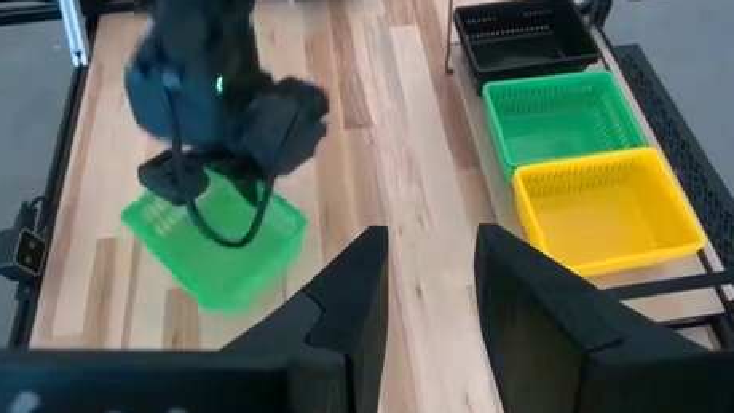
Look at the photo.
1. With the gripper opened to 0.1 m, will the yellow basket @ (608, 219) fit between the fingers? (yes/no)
no
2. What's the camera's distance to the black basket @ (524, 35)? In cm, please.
71 cm
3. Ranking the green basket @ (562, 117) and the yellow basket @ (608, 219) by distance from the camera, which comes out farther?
the green basket
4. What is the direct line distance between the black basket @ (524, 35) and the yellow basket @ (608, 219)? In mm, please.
290 mm
